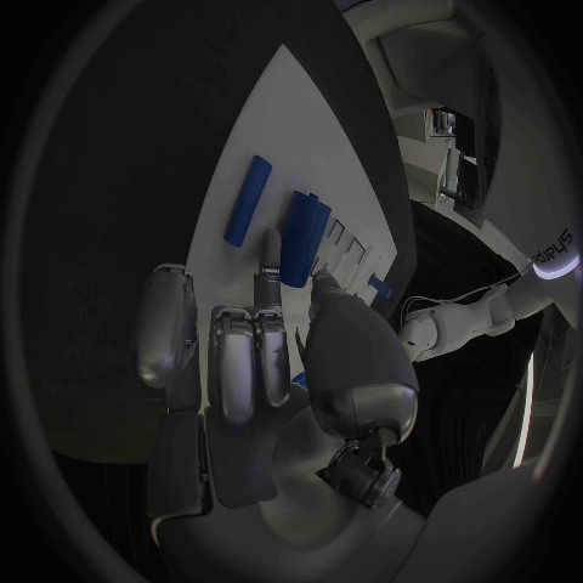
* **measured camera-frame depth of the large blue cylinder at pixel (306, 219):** 115 mm
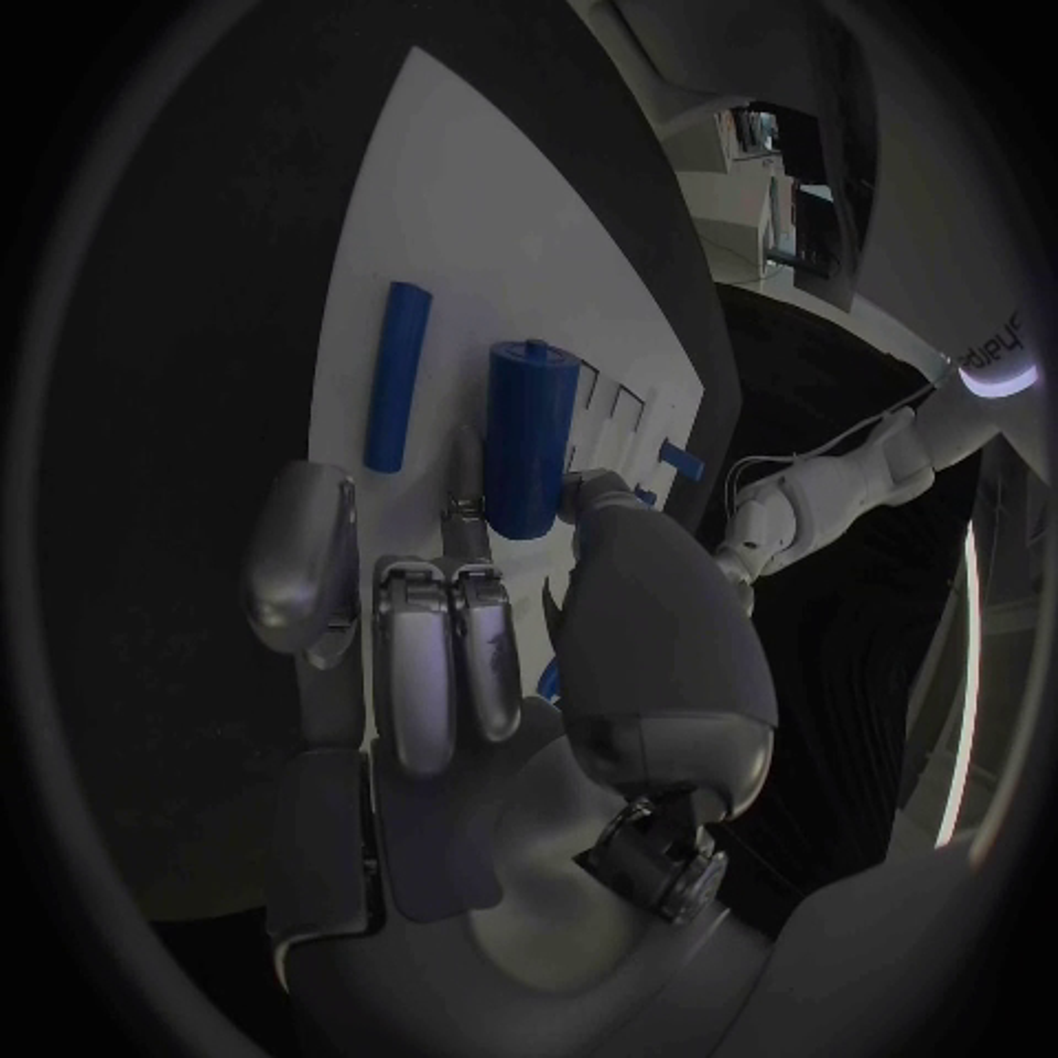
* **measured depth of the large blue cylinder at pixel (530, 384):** 94 mm
